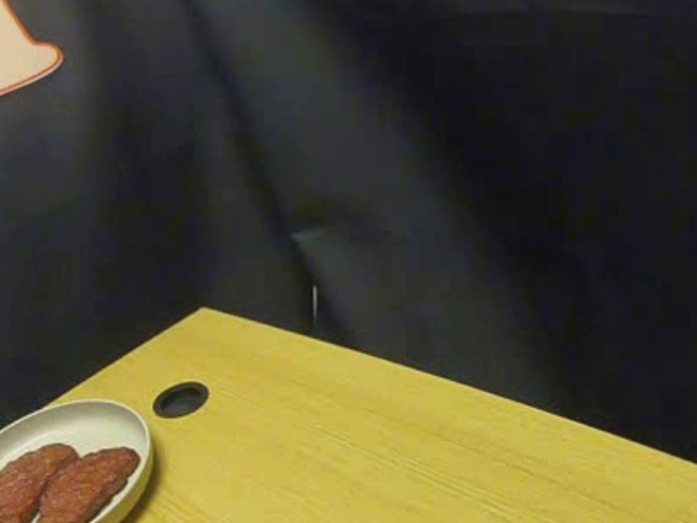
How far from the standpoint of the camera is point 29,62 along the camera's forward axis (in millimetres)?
689

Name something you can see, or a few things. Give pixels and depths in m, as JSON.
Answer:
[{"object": "black cloth wall", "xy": [463, 117], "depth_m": 0.718}]

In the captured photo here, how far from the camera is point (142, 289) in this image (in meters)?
0.794

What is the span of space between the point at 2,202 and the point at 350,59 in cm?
50.6

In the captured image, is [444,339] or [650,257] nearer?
[650,257]

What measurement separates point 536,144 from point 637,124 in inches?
5.49

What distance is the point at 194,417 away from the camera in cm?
46.0

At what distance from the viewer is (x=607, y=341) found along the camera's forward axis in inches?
27.17

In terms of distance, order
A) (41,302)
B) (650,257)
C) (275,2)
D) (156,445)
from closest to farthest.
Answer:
1. (156,445)
2. (650,257)
3. (41,302)
4. (275,2)

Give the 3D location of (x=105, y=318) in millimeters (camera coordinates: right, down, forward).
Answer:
(-330, 81, 746)

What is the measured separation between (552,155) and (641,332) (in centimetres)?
25.4

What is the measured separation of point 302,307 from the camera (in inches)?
37.76

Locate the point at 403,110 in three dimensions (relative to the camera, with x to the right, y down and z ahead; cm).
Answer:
(8.2, -23.5, 76.2)

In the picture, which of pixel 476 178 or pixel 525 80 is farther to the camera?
pixel 476 178

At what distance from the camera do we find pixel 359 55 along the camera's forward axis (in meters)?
0.762

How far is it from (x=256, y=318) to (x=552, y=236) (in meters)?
0.481

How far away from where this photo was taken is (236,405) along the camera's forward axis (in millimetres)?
467

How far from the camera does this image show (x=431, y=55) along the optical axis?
2.319 feet
